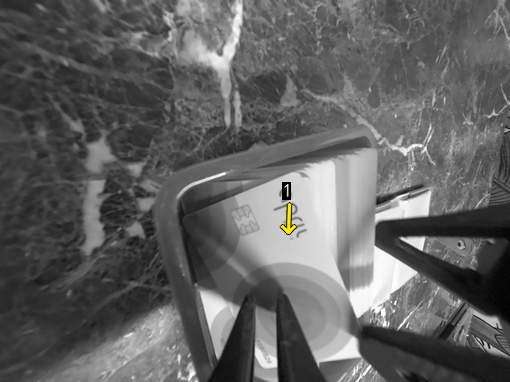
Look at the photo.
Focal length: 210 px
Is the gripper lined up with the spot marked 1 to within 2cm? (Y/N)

N

